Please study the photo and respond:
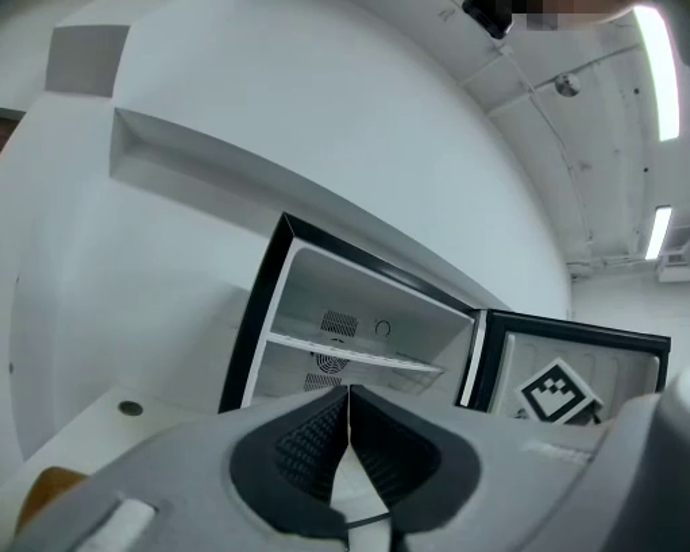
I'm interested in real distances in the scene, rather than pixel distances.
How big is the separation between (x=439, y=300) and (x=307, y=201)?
0.495 meters

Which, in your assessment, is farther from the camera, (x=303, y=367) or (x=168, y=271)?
(x=168, y=271)

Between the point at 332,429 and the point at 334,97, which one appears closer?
the point at 332,429

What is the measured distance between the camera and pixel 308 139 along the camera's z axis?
0.520m

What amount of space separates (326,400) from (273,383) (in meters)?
0.369

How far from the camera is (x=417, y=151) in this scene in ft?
2.380

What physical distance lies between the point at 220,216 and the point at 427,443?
2.192ft

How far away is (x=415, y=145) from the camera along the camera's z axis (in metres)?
0.723

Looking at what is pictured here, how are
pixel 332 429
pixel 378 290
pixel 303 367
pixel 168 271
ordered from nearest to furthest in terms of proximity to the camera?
1. pixel 332 429
2. pixel 378 290
3. pixel 303 367
4. pixel 168 271

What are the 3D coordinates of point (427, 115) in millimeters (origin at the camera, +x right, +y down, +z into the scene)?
(389, -784, 804)

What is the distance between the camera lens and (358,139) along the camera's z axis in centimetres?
59.6

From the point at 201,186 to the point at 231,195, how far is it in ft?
0.314

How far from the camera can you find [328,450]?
0.262ft

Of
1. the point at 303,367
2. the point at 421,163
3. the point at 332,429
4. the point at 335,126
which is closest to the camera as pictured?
the point at 332,429

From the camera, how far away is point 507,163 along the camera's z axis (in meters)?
1.261

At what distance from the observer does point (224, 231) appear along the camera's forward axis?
0.545 m

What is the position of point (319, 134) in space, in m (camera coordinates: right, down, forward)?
(-0.077, -0.419, 0.536)

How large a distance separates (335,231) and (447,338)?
19.10 inches

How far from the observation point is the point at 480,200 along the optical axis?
92.6 centimetres

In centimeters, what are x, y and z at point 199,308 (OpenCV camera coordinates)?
(-40.5, 8.6, 49.6)

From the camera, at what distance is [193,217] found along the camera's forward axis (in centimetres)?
50.7

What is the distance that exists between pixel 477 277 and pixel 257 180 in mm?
961

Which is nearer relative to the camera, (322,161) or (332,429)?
(332,429)
